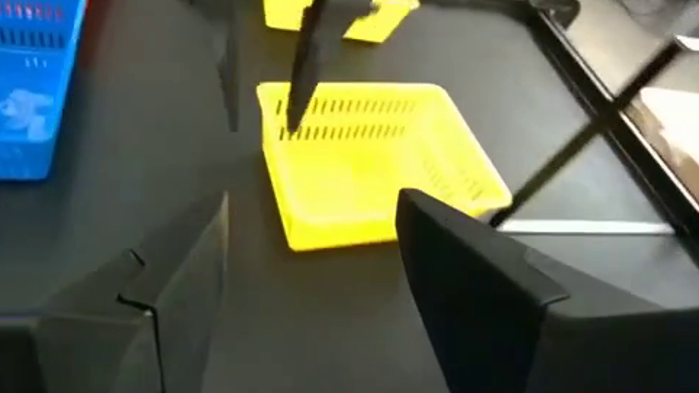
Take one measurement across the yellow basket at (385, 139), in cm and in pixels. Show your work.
True size ~ 14.5 cm
Edge pixels: (269, 168), (478, 146)
Size in pixels = sqrt((478 - 269)**2 + (168 - 146)**2) = 210 px
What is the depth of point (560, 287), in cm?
6.4
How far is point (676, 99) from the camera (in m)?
0.26
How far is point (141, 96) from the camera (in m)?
0.37
